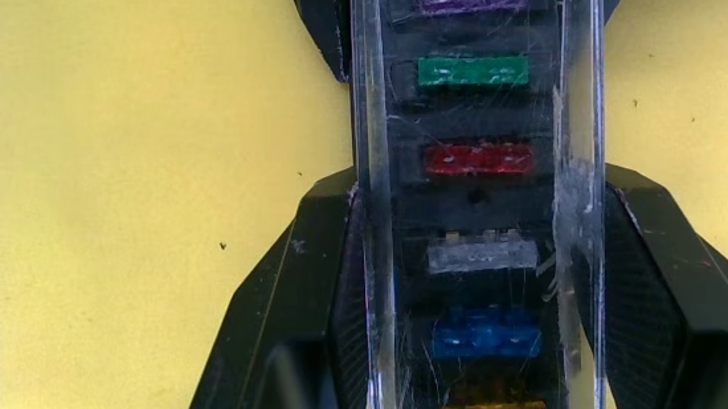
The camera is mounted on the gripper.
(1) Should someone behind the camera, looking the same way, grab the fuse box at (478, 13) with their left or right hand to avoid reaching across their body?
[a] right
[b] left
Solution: a
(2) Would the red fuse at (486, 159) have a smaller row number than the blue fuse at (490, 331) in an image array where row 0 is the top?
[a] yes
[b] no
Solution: a
